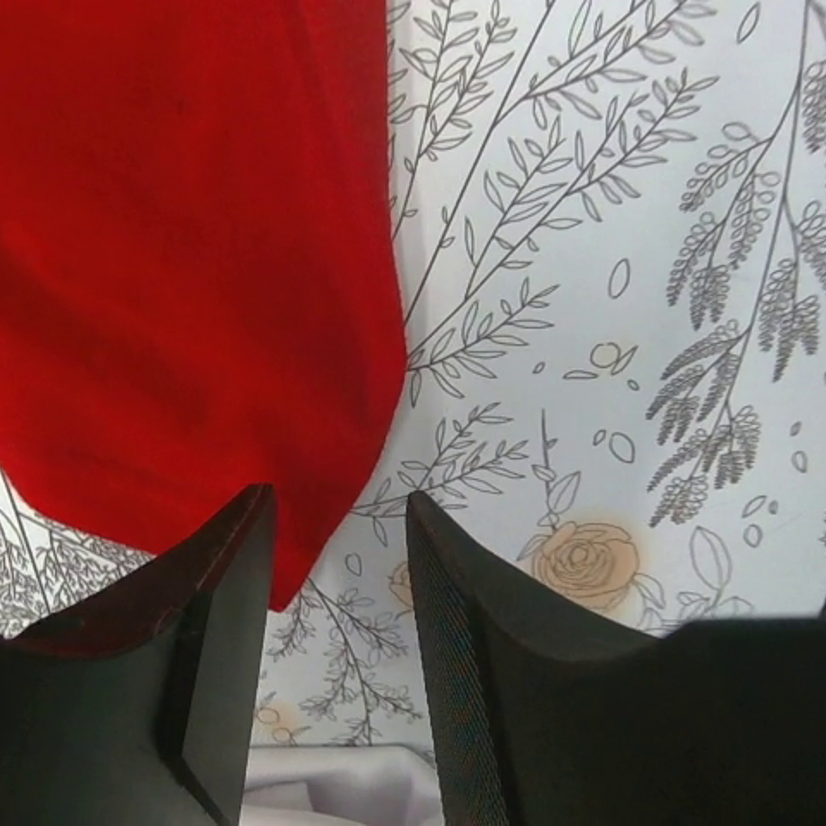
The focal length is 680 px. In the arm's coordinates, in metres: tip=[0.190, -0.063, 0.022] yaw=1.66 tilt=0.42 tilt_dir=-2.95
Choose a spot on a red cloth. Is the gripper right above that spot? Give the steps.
Red cloth: at (112, 207)
Going straight down, the gripper lands at: (338, 478)
Error right in the picture: about -0.045 m
Error up in the picture: about 0.061 m
Picture right, in the arm's axes = (cos(yaw), sin(yaw)) = (cos(1.66), sin(1.66)) = (-0.089, 0.996)
Picture up, in the arm's axes = (-sin(yaw), cos(yaw)) = (-0.996, -0.089)
Move = error right * picture right + error up * picture up = -0.045 * (-0.089, 0.996) + 0.061 * (-0.996, -0.089) = (-0.057, -0.050) m
Target = tip + move = (0.190, -0.063) + (-0.057, -0.050) = (0.133, -0.113) m
Length of the move = sqrt((-0.057)^2 + (-0.050)^2) = 0.076 m
Lined up (within 0.02 m)? 0.076 >= 0.02, so no
